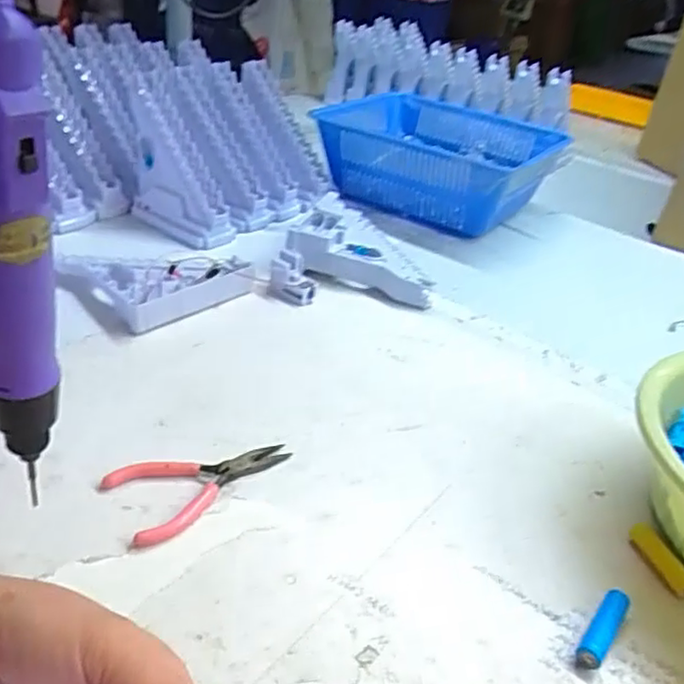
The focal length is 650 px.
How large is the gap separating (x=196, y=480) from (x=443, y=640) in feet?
0.605

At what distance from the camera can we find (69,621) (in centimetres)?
23.1

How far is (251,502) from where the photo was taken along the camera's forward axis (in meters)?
0.421

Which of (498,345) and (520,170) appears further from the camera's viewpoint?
(520,170)

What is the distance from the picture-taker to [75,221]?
2.378 ft

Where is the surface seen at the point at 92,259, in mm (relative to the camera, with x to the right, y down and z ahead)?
(-246, -82, 644)

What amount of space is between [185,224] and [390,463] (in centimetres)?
39.9

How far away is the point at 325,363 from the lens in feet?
1.817

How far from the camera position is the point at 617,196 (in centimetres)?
112.2

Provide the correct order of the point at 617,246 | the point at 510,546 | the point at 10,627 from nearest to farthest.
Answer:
1. the point at 10,627
2. the point at 510,546
3. the point at 617,246

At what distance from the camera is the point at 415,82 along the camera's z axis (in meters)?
1.166

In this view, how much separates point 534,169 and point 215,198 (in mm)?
379

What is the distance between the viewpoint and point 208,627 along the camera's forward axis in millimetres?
345

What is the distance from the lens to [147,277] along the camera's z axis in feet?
1.996

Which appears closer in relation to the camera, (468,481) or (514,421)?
(468,481)

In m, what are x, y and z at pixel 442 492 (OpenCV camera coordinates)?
(0.069, 0.103, 0.447)

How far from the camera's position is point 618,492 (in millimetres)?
461

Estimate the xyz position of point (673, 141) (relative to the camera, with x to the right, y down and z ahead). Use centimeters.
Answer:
(58.4, -35.3, 114.9)

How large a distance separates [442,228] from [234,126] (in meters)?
0.287

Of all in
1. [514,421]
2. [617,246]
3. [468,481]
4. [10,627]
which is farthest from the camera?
[617,246]

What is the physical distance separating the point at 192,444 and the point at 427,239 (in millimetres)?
485

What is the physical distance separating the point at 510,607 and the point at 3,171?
33.6 centimetres

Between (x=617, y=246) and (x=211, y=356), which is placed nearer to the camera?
(x=211, y=356)
